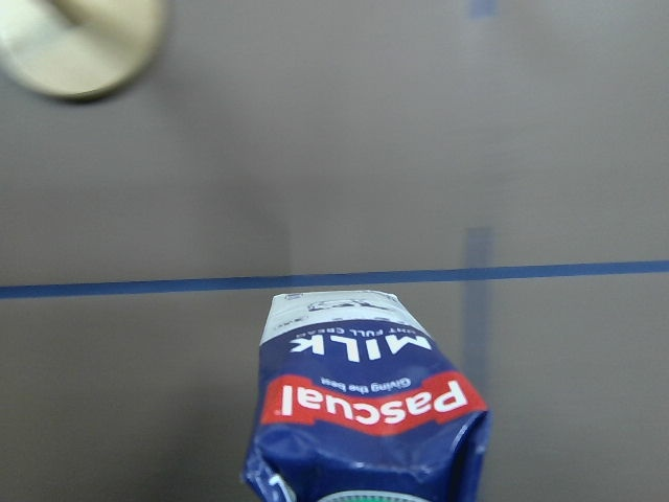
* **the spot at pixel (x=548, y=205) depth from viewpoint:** 0.377 m
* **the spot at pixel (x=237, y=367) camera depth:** 0.370 m
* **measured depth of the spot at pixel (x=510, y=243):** 0.377 m
